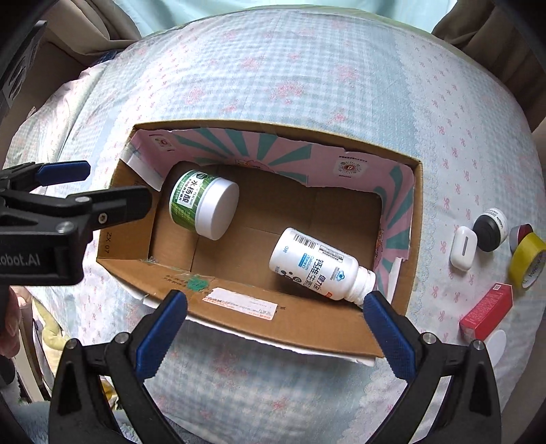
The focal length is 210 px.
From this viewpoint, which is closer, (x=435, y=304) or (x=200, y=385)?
(x=435, y=304)

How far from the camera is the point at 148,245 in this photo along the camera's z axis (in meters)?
0.26

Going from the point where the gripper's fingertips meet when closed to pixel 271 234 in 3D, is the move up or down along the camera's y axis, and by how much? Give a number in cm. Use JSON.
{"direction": "up", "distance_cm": 3.6}

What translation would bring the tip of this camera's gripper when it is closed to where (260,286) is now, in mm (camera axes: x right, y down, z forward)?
(-15, 26, 114)

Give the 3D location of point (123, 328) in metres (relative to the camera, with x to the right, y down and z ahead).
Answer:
(-0.263, 0.166, 0.271)

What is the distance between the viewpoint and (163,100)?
12.28 inches

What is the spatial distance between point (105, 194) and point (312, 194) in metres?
0.21

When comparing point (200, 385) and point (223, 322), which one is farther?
point (200, 385)

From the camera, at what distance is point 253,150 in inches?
8.08

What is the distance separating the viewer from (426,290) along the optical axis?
0.21m

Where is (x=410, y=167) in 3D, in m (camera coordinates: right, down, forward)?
(0.118, -0.057, 0.145)

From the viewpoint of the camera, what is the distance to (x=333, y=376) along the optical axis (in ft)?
0.71

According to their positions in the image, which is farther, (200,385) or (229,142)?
(200,385)

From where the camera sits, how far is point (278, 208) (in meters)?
0.25

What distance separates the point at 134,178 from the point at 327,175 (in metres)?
0.23

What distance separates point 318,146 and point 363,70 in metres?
0.25

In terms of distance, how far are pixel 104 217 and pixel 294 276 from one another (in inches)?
6.64

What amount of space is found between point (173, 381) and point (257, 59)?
566mm

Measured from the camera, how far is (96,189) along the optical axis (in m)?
0.32

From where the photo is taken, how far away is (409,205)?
5.85 inches

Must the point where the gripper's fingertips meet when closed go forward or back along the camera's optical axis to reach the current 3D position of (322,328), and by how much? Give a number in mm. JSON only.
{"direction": "forward", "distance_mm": 37}

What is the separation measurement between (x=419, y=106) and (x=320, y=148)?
0.800 feet

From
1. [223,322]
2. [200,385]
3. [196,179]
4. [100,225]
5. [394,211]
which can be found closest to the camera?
[100,225]

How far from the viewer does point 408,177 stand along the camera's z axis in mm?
152

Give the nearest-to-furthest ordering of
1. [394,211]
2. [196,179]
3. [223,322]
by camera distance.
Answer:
[223,322]
[394,211]
[196,179]

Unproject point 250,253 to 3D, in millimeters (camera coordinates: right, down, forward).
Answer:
(-26, 23, 250)

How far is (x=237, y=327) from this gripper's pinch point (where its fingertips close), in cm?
5.0
